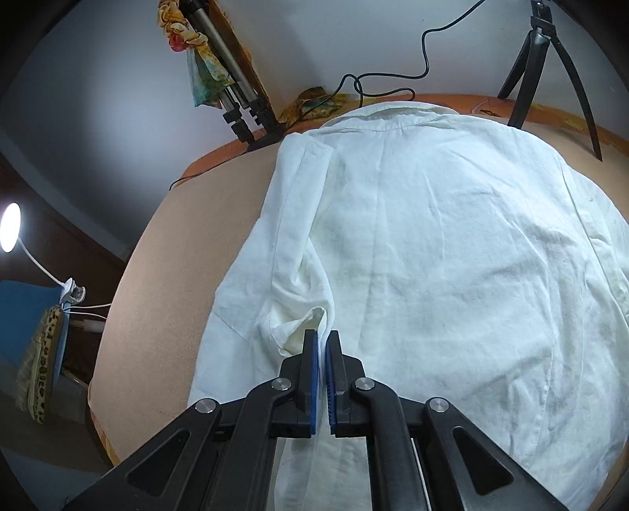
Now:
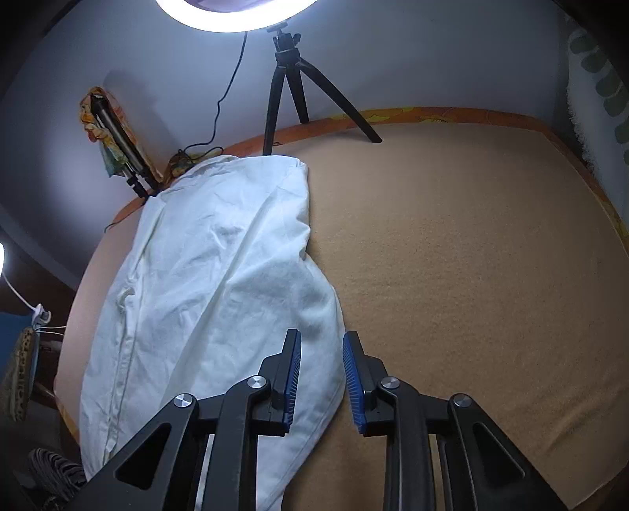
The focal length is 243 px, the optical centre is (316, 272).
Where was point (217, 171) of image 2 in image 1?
[430, 122]
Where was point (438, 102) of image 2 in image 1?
out of view
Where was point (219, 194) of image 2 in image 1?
[473, 158]
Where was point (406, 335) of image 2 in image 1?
out of view
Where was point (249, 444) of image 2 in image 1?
on the gripper
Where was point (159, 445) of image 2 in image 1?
on the gripper
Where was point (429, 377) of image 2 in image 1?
out of view
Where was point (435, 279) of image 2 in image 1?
out of view
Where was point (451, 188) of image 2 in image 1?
out of view
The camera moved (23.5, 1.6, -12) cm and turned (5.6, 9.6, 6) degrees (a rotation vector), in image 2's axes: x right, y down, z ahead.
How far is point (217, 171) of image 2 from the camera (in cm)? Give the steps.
In image 1: (430, 122)
Lens distortion: too large to triangulate
Depth ≈ 35.4 cm
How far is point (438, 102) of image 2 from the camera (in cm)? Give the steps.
In image 1: out of view, so can't triangulate
Depth ≈ 32.6 cm
